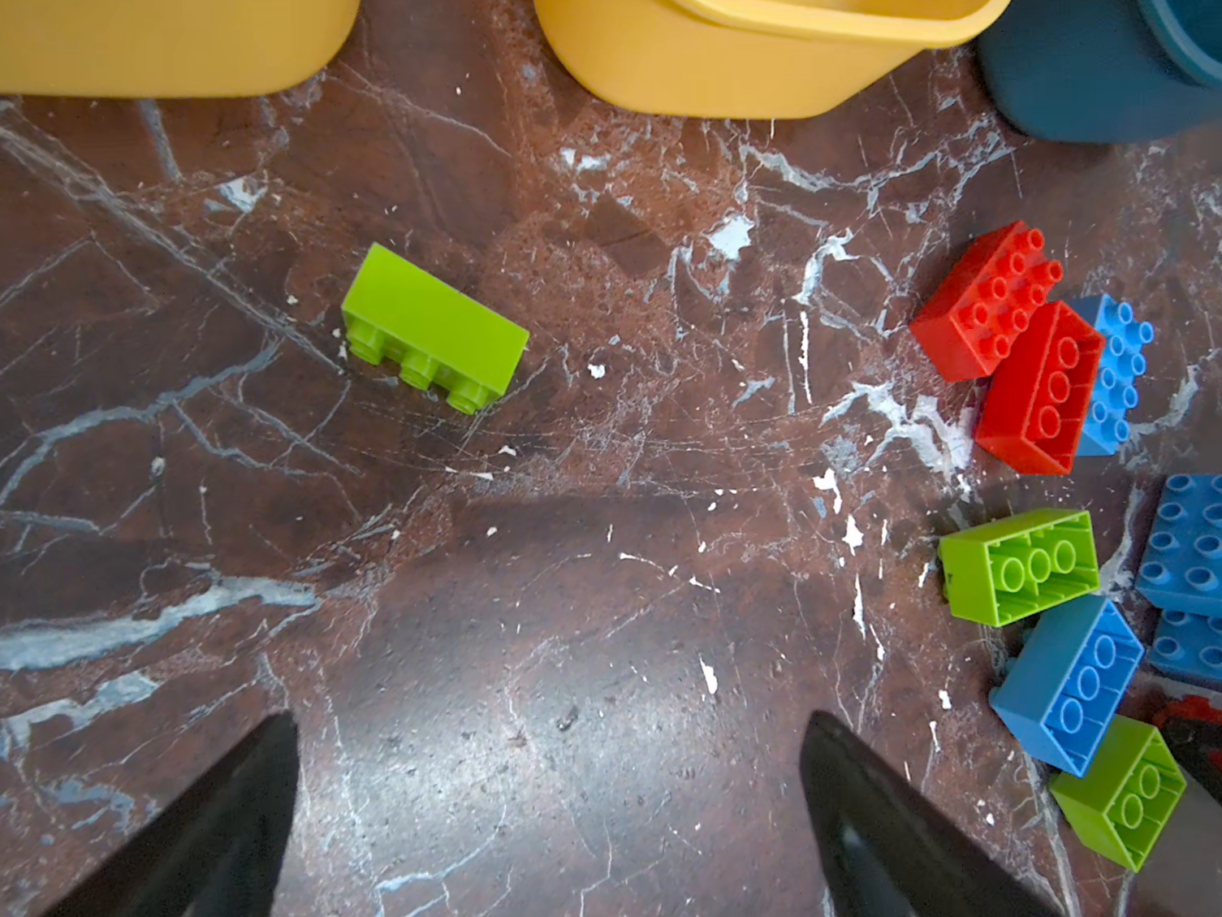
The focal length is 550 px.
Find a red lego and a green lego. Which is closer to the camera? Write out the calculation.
Red lego: at (970, 321), depth ≈ 22.4 cm
Green lego: at (413, 321), depth ≈ 14.8 cm
Compare the depths: 14.8 < 22.4
Closer to the camera: green lego
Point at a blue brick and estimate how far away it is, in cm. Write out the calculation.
Location: (1057, 696)
Edge pixels: (1028, 752), (1105, 598)
Size in the image = sqrt((1105 - 1028)^2 + (752 - 598)^2) = 172 px
Physical size ≈ 7.0 cm
Distance = focal length * physical size / size in the image = 550 * 7.0 / 172 = 22.4 cm
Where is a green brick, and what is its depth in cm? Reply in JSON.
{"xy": [1019, 564], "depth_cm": 22.5}
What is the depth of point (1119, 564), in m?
0.275
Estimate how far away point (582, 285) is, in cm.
19.8
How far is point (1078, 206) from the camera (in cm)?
28.1
